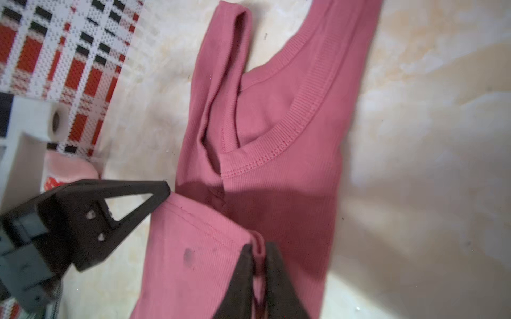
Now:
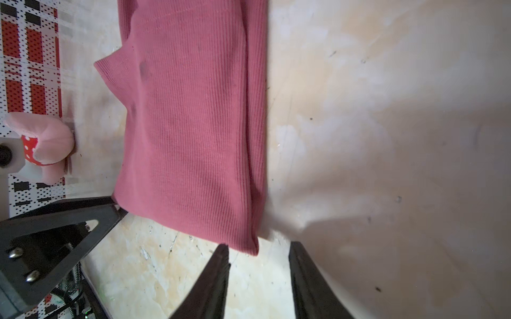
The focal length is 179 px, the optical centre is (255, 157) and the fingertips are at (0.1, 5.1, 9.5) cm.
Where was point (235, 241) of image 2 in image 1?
out of view
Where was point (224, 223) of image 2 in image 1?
out of view
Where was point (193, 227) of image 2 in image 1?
out of view
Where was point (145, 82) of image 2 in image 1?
[187, 269]
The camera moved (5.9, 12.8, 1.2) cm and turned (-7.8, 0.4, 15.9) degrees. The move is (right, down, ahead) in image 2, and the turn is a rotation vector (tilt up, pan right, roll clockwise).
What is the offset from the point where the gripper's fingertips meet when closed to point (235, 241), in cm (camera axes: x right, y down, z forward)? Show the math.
Match in image 1: out of view, so can't triangulate
Depth ≈ 11.2 cm
Right of the camera ≈ -1.3 cm
Down from the camera ≈ 4.9 cm
Offset = (right, down, depth) − fingertips = (-1.3, 4.9, 11.2) − (0.1, 5.1, 9.5) = (-1.4, -0.2, 1.7) cm
Between the fingers? no
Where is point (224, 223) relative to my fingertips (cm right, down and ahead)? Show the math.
Match in image 1: out of view, so can't triangulate
Depth ≈ 11.5 cm
Right of the camera ≈ -2.0 cm
Down from the camera ≈ 4.0 cm
Offset = (right, down, depth) − fingertips = (-2.0, 4.0, 11.5) − (0.1, 5.1, 9.5) = (-2.1, -1.1, 2.0) cm
Between the fingers? no
